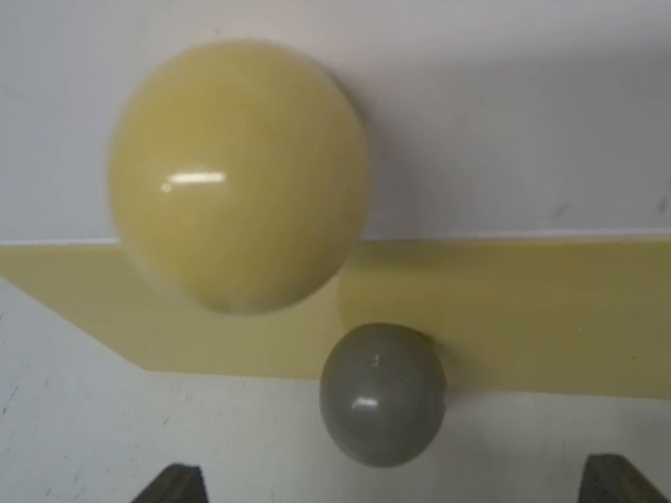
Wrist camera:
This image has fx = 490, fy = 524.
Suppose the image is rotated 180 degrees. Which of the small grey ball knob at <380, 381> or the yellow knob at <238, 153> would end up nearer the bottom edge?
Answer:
The yellow knob
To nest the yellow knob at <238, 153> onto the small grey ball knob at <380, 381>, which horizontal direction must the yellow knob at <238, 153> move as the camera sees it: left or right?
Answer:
Right
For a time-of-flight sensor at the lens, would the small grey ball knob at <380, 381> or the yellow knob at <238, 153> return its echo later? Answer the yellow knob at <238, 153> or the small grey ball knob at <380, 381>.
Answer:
The small grey ball knob
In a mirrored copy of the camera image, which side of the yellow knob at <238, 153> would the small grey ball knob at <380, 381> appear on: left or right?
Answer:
Left
